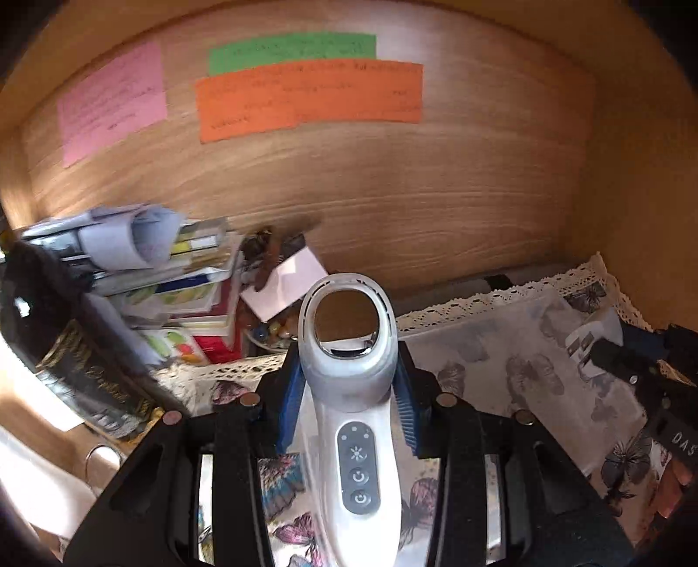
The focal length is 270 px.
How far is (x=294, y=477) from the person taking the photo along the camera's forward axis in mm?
163

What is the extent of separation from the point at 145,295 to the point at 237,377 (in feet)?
0.350

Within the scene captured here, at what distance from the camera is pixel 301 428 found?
205 millimetres

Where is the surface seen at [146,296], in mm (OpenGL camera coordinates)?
(-143, -10, -149)

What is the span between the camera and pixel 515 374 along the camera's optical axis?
22.5 cm

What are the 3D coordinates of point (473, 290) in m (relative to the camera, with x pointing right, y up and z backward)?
(0.157, -0.011, -0.313)

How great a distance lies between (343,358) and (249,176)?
202mm

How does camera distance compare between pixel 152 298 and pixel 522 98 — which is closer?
pixel 152 298

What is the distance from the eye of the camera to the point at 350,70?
0.179 meters

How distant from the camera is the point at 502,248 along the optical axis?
1.138 ft

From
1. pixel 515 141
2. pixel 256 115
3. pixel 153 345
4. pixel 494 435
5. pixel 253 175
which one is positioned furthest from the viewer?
pixel 515 141

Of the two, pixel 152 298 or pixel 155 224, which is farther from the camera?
pixel 155 224

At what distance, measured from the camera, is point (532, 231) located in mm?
339

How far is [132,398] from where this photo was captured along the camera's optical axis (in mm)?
127

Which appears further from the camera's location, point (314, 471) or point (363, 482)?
point (314, 471)

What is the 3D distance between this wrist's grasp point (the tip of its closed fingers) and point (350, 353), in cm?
3.5

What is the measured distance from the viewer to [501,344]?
0.256 m

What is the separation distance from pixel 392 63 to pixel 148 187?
259 mm

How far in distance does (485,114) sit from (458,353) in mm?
259

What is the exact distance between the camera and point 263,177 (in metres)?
0.228

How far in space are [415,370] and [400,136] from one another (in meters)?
0.221

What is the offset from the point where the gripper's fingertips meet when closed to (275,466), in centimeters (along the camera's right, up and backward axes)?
(-5.8, -11.0, -3.8)

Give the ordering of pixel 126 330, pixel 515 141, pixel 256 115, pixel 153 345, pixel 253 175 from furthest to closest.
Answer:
1. pixel 515 141
2. pixel 253 175
3. pixel 256 115
4. pixel 153 345
5. pixel 126 330

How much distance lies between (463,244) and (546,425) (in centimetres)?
24.2

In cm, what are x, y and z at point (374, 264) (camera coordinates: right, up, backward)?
(2.9, 2.0, -31.6)

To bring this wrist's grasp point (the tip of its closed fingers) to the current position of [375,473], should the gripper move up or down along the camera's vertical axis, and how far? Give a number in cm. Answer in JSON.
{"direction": "down", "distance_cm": 3.5}

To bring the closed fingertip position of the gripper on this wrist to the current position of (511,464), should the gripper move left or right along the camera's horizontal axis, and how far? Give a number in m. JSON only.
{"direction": "right", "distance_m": 0.044}
